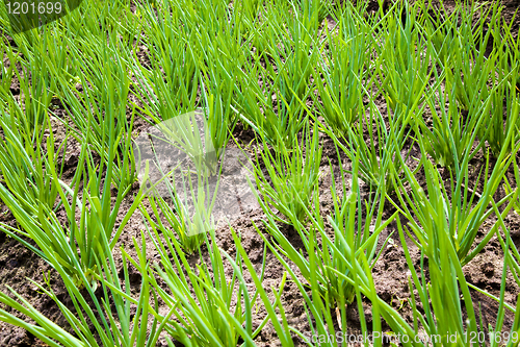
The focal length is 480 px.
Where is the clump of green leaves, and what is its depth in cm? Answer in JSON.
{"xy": [289, 176], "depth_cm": 102.9}
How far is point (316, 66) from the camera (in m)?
1.224
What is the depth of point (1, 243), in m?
1.056
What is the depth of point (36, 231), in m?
0.880
